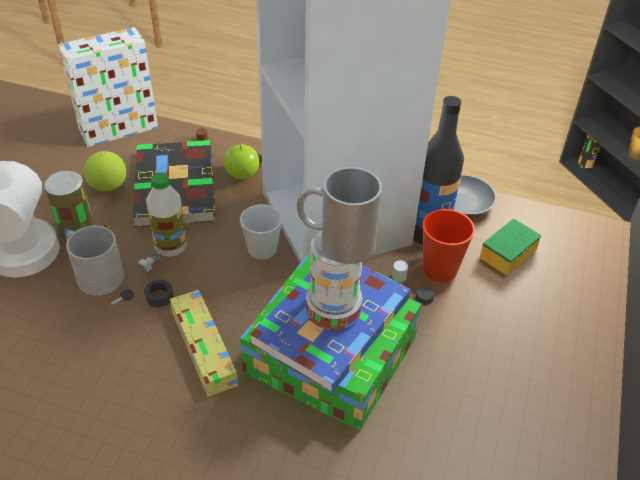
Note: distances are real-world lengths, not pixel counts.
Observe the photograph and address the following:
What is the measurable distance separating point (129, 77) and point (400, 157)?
0.637 meters

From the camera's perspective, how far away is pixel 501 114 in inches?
111.16

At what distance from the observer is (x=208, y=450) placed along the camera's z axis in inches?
43.35

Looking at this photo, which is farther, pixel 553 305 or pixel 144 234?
pixel 144 234

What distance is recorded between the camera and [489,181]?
2.542m

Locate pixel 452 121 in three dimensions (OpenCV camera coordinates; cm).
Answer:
(22.0, -19.7, 124.1)

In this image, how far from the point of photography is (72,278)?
1335 mm

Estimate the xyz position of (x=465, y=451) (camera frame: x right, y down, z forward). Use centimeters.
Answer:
(21.6, 31.4, 111.0)

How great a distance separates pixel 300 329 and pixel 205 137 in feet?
2.115

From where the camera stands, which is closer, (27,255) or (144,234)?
(27,255)

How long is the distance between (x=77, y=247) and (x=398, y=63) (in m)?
0.637

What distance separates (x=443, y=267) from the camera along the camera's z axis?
131.4 cm

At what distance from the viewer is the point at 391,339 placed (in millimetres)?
1141

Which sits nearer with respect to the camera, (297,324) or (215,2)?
(297,324)

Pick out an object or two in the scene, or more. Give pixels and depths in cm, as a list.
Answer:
- box (109,85): 153.3 cm

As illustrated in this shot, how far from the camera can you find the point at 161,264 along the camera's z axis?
136.4 centimetres

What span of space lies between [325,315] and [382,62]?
1.248ft

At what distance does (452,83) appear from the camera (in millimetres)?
2966
